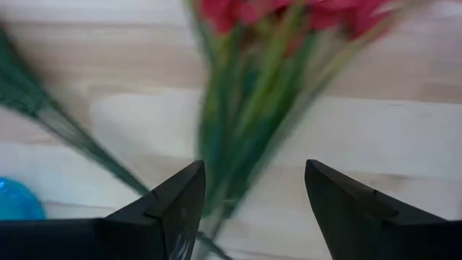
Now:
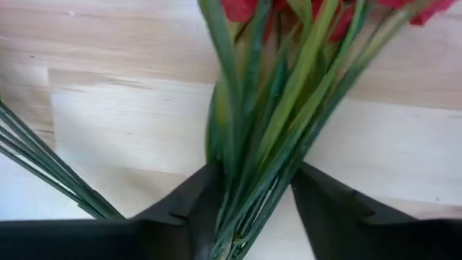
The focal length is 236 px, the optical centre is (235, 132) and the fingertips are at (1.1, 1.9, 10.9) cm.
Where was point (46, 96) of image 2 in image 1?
[86, 104]
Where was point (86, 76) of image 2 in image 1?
[114, 88]
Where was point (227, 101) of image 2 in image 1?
[213, 96]
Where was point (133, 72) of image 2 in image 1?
[146, 84]
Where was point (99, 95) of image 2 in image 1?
[124, 102]
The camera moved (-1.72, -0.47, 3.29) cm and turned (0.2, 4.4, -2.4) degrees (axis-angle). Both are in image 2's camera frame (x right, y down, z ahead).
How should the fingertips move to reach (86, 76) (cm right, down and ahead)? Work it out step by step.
In image 1: (114, 88)
Lens distortion: small
Without the rotation = (114, 88) rotated by (-0.2, -4.4, 2.4) degrees = (92, 81)
Disparity in x = 92 − 86 = 6 px, too small to triangulate
Depth ≈ 9.5 cm
Right of the camera = (x − centre x) × depth ÷ focal length = (86 − 235) × 9.5 ÷ 236 = -6.0 cm
Down from the camera = (y − centre y) × depth ÷ focal length = (76 − 132) × 9.5 ÷ 236 = -2.3 cm
From the fingertips = (right, down, depth) − fingertips = (-6.0, -2.3, 9.5) − (1.1, 1.9, 10.9) = (-7.1, -4.2, -1.4) cm
Between the fingers? no
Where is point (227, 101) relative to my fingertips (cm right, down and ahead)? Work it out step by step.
In image 1: (213, 96)
Lens distortion: small
Without the rotation = (213, 96) rotated by (-0.2, -4.4, 2.4) degrees = (196, 95)
Disparity in x = 196 − 227 = -31 px
Pixels from centre = 196 − 235 = -39 px
Depth = (focal length × move right − pixels from centre × move ahead) ÷ disparity = (236 × (-1.72) − (-39) × 3.29) ÷ (-31) = (-405.92 − (-128.31)) ÷ (-31) = -277.61 ÷ (-31) = 9.0 cm
Right of the camera = (x − centre x) × depth ÷ focal length = (227 − 235) × 9.0 ÷ 236 = -0.3 cm
Down from the camera = (y − centre y) × depth ÷ focal length = (101 − 132) × 9.0 ÷ 236 = -1.2 cm
From the fingertips = (right, down, depth) − fingertips = (-0.3, -1.2, 9.0) − (1.1, 1.9, 10.9) = (-1.4, -3.1, -1.9) cm
Between the fingers? no
